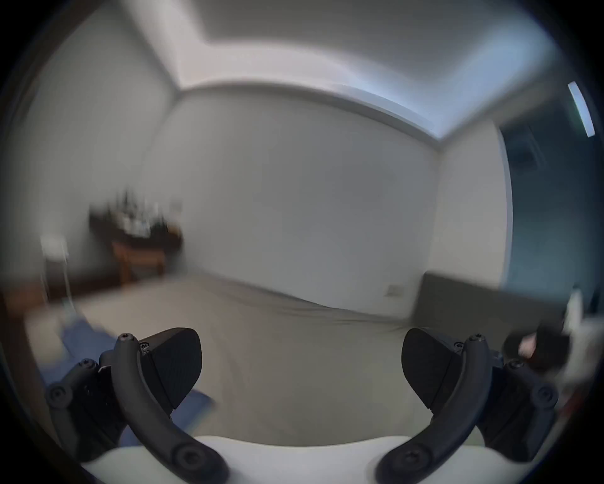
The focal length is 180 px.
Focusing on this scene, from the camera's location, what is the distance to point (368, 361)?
2.285 feet

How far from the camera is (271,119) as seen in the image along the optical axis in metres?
1.463

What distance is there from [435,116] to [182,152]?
2.812 m

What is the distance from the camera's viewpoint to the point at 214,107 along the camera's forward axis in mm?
1463

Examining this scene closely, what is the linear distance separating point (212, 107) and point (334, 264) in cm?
212.0

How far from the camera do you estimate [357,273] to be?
1.427 meters

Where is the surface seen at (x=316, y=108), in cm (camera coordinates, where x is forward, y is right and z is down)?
(146.2, 14.8, -134.8)

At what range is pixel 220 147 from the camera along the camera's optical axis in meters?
1.464

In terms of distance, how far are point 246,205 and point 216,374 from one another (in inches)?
50.43

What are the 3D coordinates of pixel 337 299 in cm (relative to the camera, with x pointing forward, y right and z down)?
(142.3, 29.1, 47.1)

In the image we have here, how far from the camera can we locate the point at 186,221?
1.462 m

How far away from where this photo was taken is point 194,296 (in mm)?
932

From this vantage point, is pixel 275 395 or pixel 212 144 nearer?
pixel 275 395

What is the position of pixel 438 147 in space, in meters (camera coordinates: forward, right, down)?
(1.372, 1.467, -1.030)

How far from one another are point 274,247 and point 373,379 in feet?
3.797

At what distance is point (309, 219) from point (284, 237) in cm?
25.1

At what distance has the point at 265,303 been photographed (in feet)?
3.877

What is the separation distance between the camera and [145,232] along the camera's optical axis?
971mm

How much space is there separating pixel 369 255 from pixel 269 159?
120.7cm

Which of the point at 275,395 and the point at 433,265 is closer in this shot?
the point at 275,395
